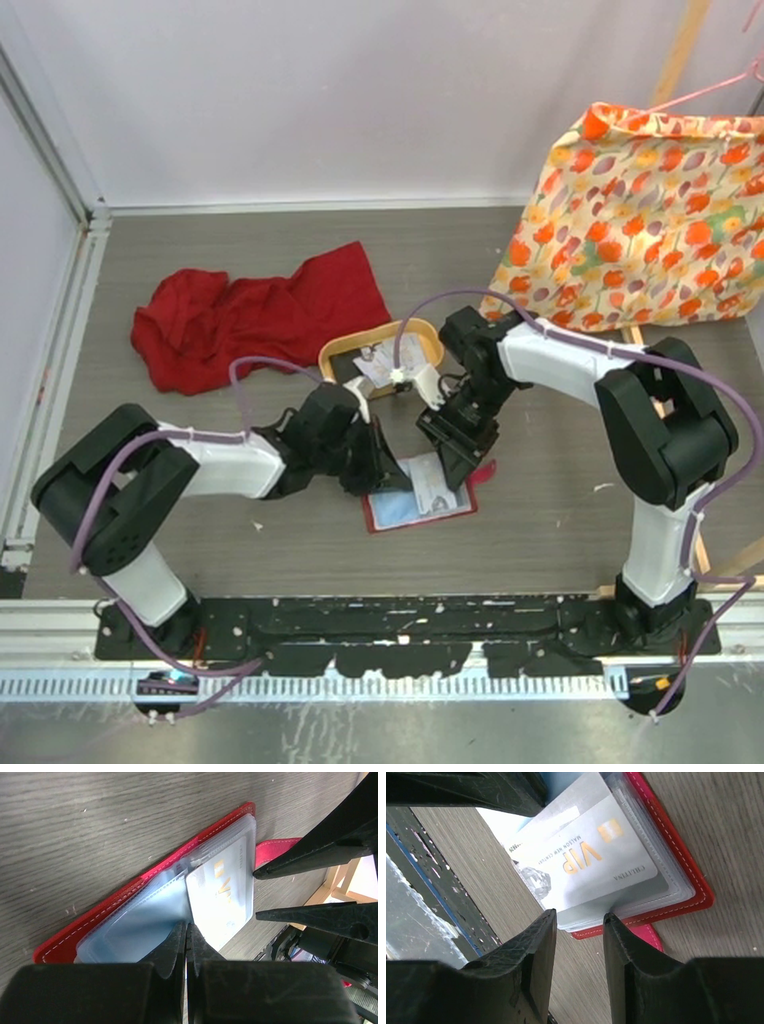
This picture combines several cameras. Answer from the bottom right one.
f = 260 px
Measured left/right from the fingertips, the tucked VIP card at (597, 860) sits 0.010 meters right.
